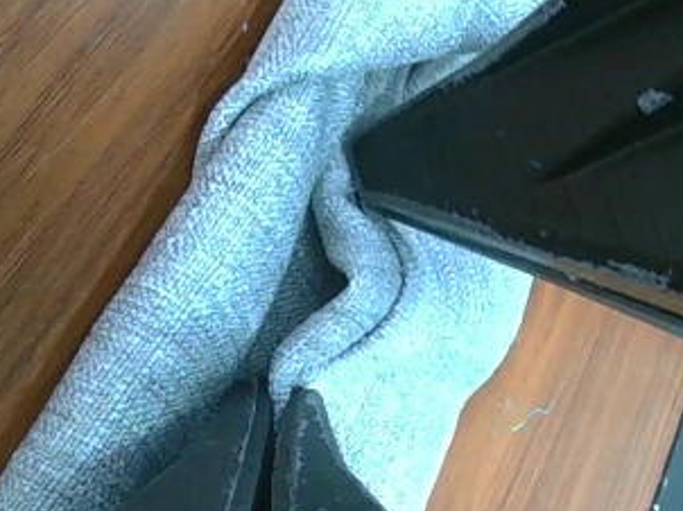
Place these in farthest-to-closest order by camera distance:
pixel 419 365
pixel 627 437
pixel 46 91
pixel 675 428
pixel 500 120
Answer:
1. pixel 675 428
2. pixel 627 437
3. pixel 419 365
4. pixel 500 120
5. pixel 46 91

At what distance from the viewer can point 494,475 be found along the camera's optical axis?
0.824 feet

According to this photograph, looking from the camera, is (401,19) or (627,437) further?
(627,437)

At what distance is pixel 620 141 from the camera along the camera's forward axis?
0.122 metres

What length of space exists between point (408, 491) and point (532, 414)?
10.6 cm

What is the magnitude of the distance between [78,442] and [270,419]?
27mm

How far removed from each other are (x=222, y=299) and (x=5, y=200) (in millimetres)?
34

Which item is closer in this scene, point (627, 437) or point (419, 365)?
point (419, 365)

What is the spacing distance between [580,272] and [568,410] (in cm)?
18.3

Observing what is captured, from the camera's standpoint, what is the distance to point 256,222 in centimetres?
13.4

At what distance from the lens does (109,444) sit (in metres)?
0.120

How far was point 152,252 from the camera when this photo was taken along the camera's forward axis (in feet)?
0.424

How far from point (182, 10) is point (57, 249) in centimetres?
4.1

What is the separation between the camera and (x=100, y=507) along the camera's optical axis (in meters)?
0.119

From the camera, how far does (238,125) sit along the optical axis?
0.448 ft

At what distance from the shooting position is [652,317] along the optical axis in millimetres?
129

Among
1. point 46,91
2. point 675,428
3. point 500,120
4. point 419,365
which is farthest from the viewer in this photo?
point 675,428

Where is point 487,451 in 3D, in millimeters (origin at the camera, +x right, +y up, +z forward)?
(40, -54, 246)

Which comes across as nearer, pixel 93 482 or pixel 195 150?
pixel 93 482

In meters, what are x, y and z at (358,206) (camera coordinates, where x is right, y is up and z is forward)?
(0.003, 0.008, 0.152)

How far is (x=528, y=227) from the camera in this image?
127 mm

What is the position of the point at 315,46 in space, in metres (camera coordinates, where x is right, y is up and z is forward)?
(-0.004, 0.033, 0.137)
